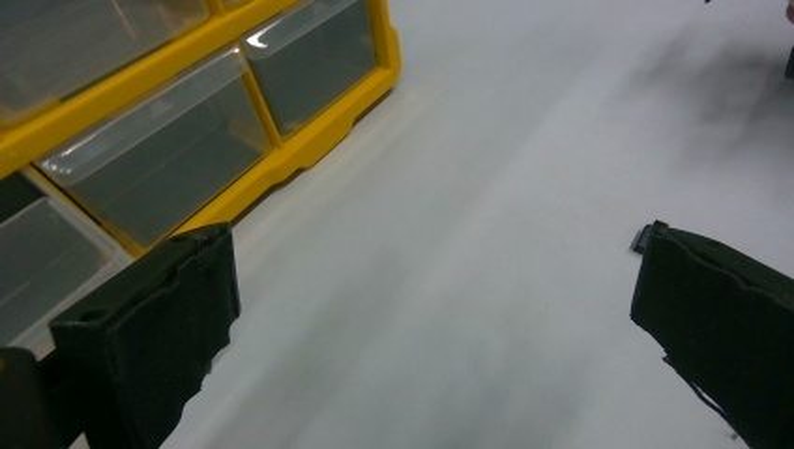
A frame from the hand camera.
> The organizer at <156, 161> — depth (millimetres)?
228
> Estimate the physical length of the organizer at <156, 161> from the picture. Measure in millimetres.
111
